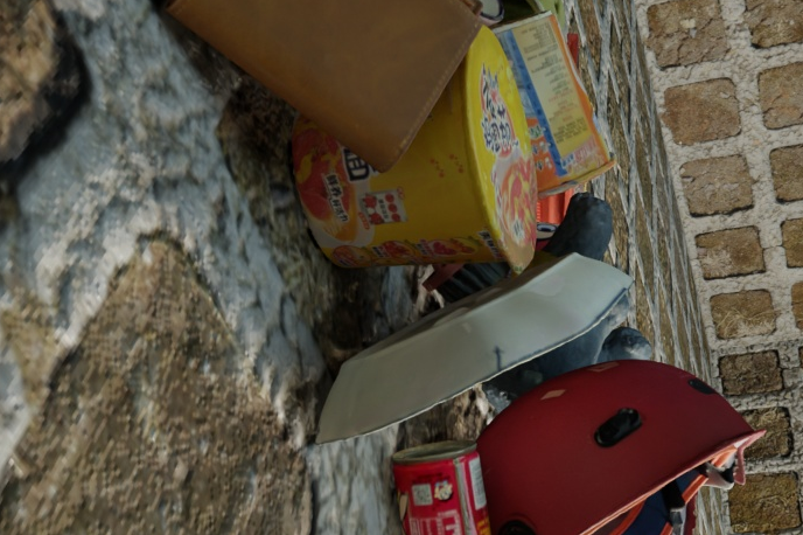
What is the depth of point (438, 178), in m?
0.559
